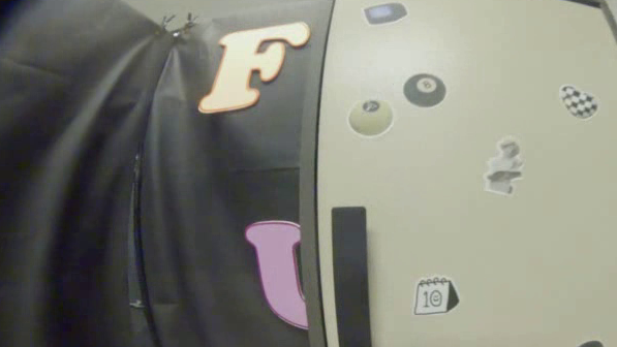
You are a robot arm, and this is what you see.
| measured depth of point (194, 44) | 95.7 centimeters. |
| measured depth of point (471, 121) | 29.2 centimeters. |
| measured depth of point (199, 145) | 87.2 centimeters. |
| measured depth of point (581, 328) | 21.4 centimeters. |
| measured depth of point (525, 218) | 25.8 centimeters. |
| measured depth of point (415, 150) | 30.3 centimeters. |
